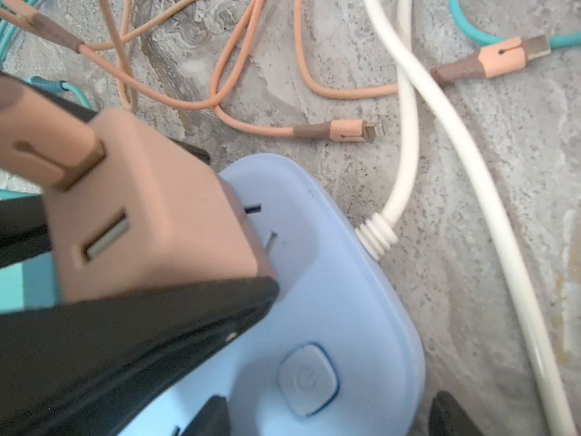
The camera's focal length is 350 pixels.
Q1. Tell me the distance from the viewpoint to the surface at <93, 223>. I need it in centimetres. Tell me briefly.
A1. It's about 7.3 centimetres away.

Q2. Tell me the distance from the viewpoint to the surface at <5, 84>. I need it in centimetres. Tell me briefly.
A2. It's about 6.7 centimetres away.

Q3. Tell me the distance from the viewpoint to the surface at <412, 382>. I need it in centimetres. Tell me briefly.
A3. It's about 8.3 centimetres away.

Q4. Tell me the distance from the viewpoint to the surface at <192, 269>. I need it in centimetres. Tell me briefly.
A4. It's about 7.3 centimetres away.

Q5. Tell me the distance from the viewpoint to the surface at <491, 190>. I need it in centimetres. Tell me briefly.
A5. It's about 10.8 centimetres away.

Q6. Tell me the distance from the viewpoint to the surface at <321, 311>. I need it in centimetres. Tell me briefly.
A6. It's about 9.7 centimetres away.

